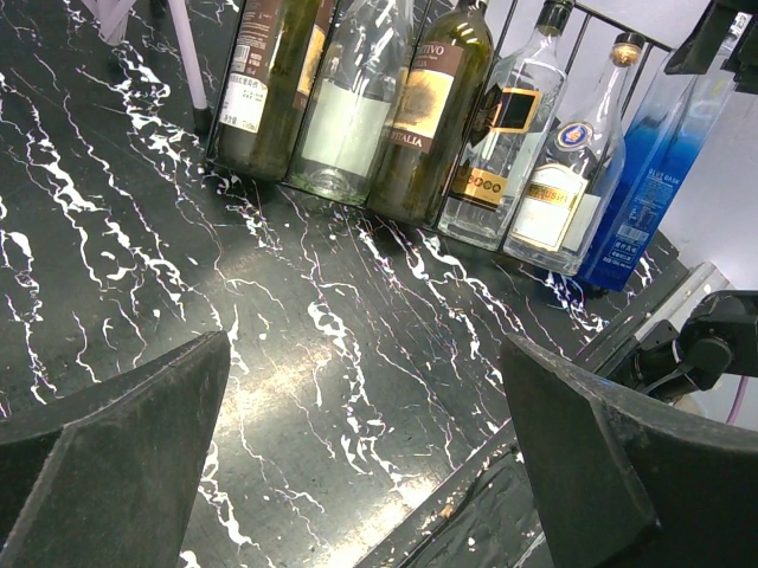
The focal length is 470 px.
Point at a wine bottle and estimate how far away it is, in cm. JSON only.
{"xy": [454, 53], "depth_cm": 43.3}
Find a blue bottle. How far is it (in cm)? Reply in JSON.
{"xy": [682, 105], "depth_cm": 48.8}
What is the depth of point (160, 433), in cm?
10.0
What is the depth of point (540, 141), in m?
0.482
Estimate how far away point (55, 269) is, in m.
0.376
